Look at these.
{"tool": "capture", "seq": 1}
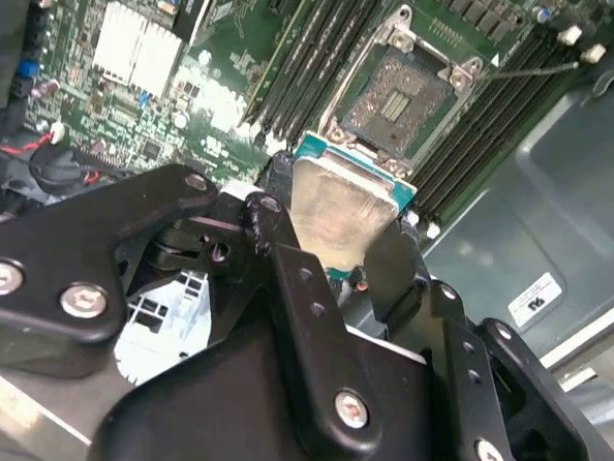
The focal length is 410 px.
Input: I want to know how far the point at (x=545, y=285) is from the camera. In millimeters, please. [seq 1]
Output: 218
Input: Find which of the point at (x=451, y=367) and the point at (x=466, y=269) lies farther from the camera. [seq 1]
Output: point at (x=466, y=269)
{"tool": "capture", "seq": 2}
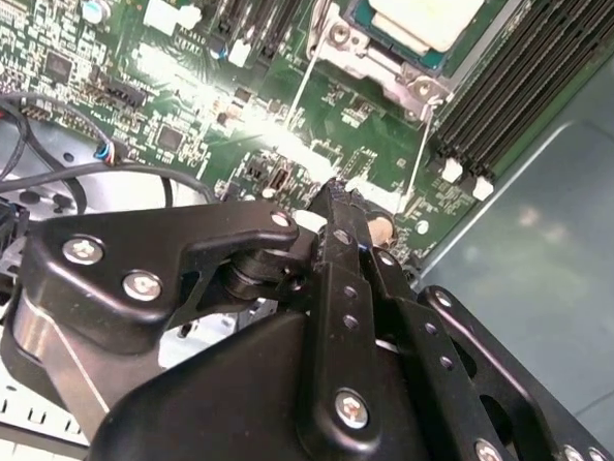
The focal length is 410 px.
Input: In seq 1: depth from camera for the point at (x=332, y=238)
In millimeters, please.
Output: 156
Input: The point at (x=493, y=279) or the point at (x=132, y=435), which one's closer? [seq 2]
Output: point at (x=132, y=435)
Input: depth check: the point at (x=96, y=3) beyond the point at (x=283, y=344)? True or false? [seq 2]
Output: true
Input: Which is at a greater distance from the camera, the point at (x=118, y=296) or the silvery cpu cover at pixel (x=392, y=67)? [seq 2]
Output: silvery cpu cover at pixel (x=392, y=67)
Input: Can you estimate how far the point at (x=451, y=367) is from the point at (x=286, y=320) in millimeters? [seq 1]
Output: 37
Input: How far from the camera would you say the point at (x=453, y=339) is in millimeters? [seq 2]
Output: 107
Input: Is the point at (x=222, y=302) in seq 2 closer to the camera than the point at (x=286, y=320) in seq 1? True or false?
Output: false
